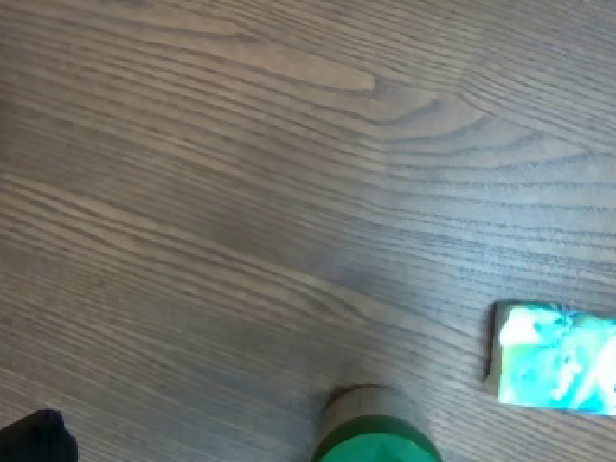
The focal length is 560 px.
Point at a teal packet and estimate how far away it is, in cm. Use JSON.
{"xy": [564, 353], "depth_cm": 29.5}
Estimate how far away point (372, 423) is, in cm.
25.4
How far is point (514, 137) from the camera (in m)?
0.324
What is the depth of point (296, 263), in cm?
32.6
